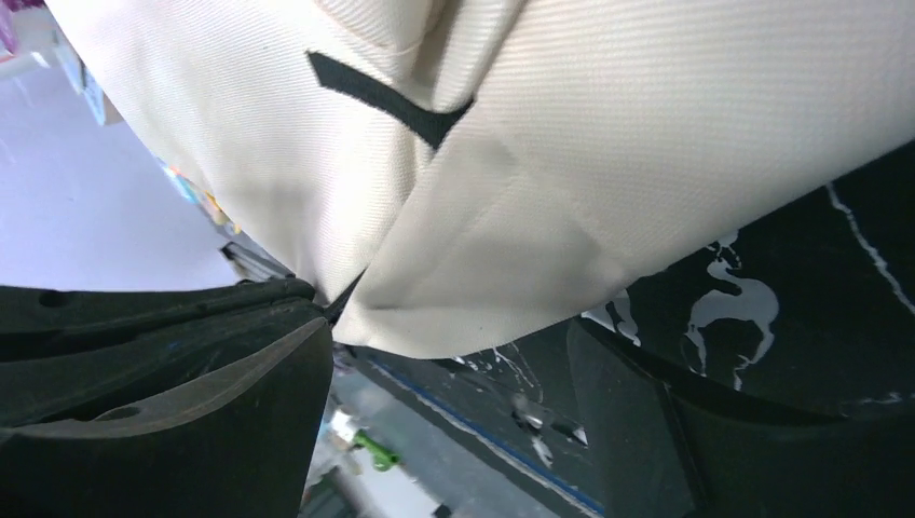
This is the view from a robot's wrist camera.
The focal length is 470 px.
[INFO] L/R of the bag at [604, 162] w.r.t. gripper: right
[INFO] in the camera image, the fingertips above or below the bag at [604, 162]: below
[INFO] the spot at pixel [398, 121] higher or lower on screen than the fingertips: higher
